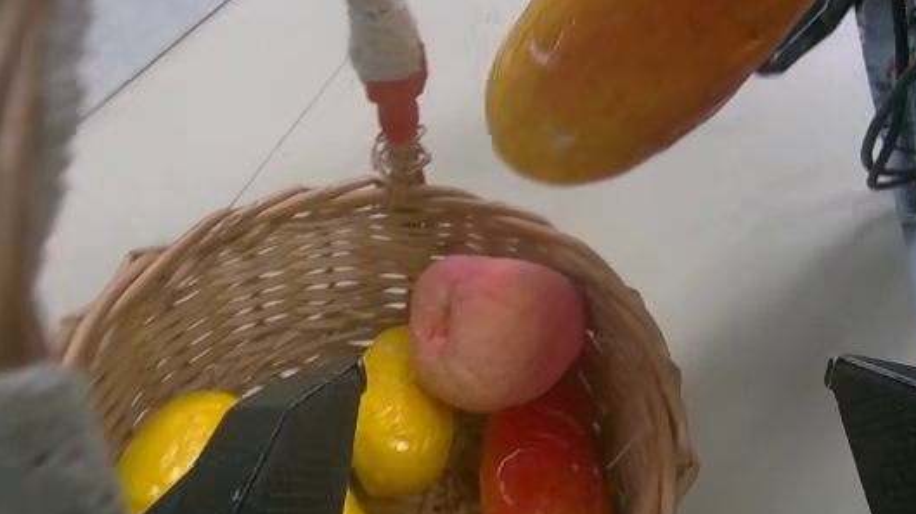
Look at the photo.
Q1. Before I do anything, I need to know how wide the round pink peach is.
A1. Approximately 0.064 metres.

